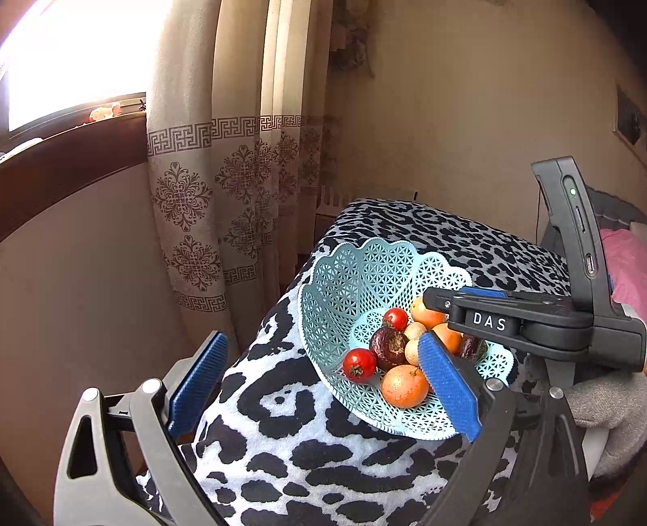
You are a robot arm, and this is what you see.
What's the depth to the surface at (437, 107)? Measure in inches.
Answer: 47.7 inches.
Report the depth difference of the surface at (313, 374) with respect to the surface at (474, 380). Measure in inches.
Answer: 5.1 inches.
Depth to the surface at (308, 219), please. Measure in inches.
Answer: 55.3 inches.
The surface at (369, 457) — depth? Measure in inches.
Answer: 5.4 inches.
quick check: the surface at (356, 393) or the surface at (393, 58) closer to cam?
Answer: The surface at (356, 393).
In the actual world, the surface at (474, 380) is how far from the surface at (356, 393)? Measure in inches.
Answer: 5.0 inches.
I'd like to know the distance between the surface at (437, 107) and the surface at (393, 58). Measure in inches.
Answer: 16.6 inches.
